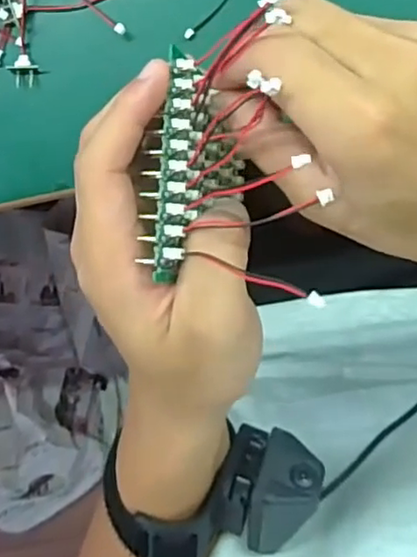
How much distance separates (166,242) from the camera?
0.695 feet

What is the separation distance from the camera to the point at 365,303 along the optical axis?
47.1 centimetres

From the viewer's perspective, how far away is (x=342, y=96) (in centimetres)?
17.1

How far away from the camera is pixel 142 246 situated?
0.709ft

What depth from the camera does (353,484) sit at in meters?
0.371

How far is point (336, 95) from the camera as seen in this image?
0.563ft

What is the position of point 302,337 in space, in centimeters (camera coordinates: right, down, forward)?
(6.8, 3.8, 47.4)

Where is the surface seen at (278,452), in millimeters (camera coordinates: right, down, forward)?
(31, 73, 306)

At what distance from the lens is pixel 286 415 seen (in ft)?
1.417

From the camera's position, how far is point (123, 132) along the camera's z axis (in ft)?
0.664

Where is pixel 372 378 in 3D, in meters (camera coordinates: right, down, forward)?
(0.108, 0.060, 0.440)

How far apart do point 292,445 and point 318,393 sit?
0.137m

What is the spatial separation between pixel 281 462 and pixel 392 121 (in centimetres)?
18.2

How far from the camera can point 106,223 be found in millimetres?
207
